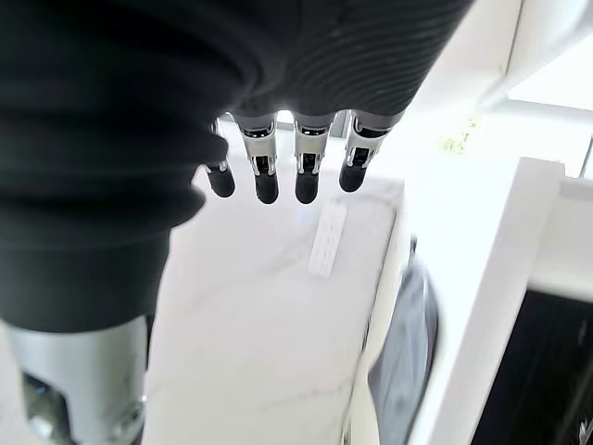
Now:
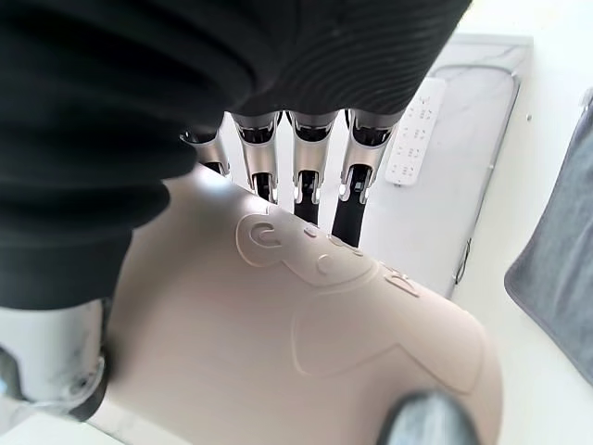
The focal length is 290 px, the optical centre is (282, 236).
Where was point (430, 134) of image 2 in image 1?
[337, 242]
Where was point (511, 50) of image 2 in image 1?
[391, 188]
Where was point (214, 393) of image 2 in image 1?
out of view
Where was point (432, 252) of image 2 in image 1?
[344, 326]
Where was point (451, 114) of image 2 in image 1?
[352, 228]
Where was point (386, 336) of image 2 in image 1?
out of view
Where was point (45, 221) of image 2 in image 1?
on the gripper
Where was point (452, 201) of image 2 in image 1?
[356, 289]
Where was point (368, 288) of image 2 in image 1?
out of view
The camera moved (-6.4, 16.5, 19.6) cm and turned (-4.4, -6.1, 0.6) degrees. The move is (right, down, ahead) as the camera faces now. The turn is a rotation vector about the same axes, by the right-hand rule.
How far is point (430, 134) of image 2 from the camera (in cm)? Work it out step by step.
Match in image 1: (337, 242)
Lens distortion: small
Without the rotation = (337, 242) rotated by (4.4, 6.1, -0.6) degrees = (370, 219)
Shift in y = 219 − 134 = 85 px
Pixels from centre = 219 − 236 = -17 px
Depth = (focal length × move down − pixels from centre × move ahead) ÷ shift = (290 × 16.5 − (-17) × 19.6) ÷ 85 = (4785 − (-333.2)) ÷ 85 = 5118.2 ÷ 85 = 60.2 cm
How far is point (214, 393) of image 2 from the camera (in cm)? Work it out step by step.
Match in image 1: out of view, so can't triangulate
Depth by eye ≈ 7.2 cm
